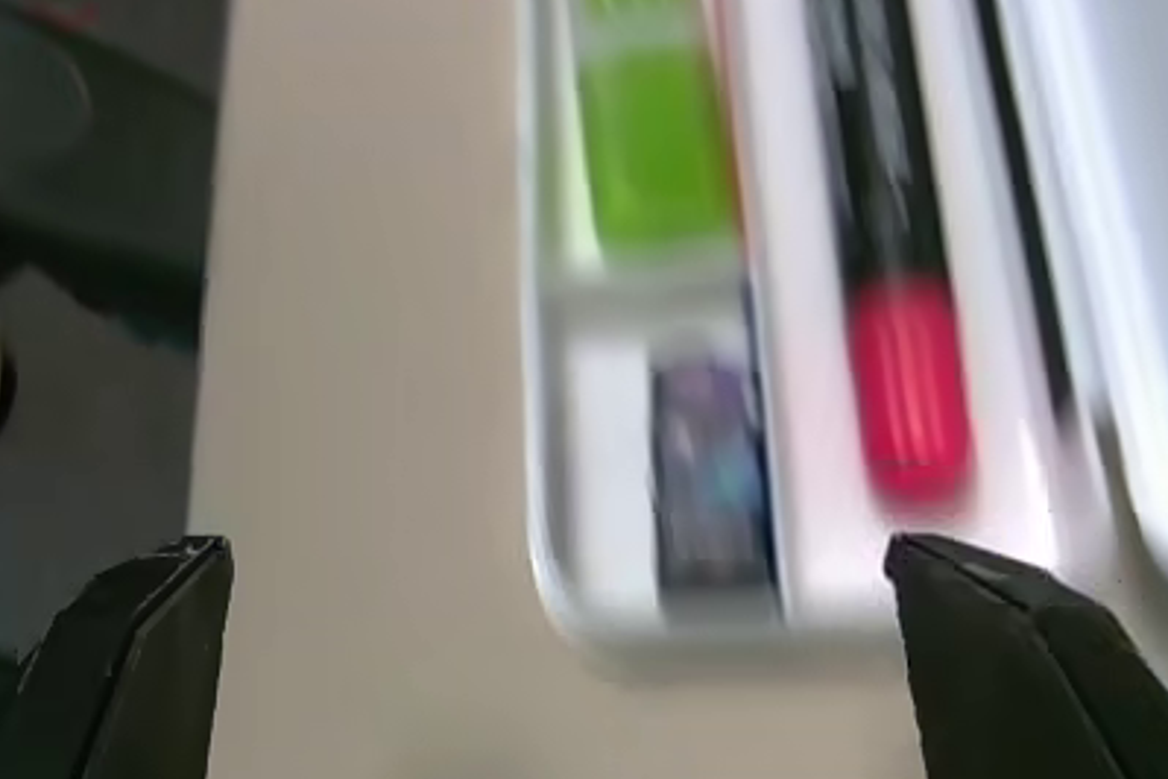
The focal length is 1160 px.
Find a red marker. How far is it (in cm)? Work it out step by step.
Pixel: (900, 300)
Edge pixels: (835, 197), (934, 184)
Apparent size = sqrt((934 - 835)**2 + (197 - 184)**2) = 100 px
True size ~ 1.6 cm
Depth = focal length * true size / apparent size = 1160 * 1.6 / 100 = 18.6 cm
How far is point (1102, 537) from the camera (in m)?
0.169
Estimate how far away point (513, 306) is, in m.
0.206
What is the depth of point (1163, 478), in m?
0.162
